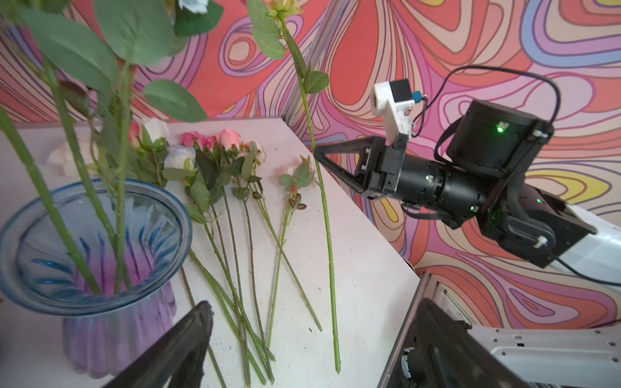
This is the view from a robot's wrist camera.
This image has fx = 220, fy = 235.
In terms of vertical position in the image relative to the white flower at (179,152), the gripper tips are further down.
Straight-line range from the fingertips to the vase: 21.7 cm.
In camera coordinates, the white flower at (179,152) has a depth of 42.4 cm.
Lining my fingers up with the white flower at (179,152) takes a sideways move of 25.5 cm left.
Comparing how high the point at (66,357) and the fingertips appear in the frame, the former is lower.
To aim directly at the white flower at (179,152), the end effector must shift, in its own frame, down.
